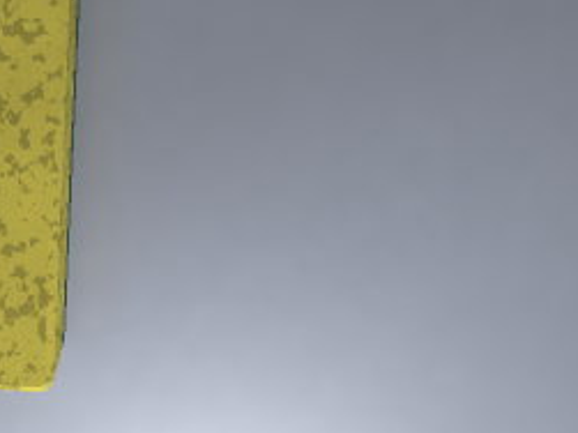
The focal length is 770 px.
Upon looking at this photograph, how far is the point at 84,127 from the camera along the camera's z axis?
6.99 inches

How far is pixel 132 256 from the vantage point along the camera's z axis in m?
0.186

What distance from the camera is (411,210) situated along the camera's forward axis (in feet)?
0.646

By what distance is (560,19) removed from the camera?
0.637 feet

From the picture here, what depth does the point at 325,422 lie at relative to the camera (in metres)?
0.204

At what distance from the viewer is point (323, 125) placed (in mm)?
188

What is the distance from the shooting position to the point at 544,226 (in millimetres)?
204

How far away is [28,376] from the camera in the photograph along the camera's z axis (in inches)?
6.19
